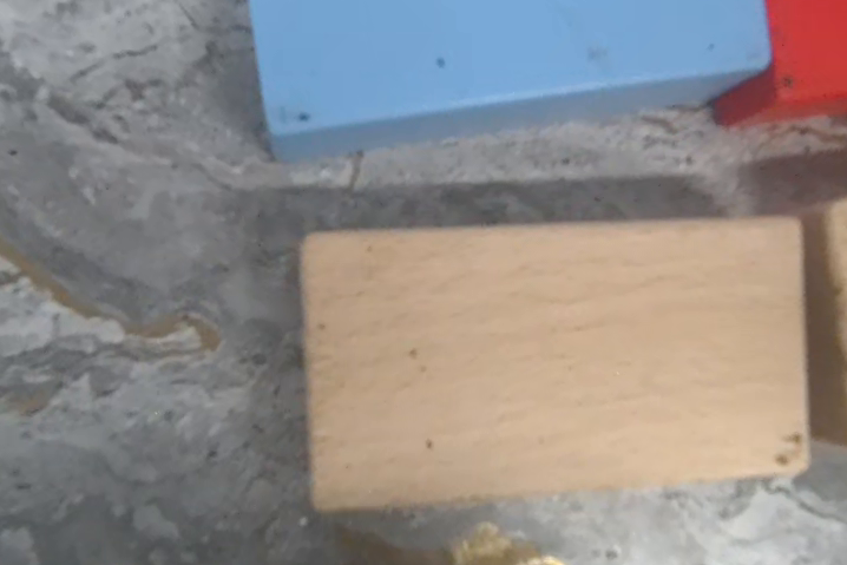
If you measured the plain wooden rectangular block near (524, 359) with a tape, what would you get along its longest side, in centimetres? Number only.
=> 5.8
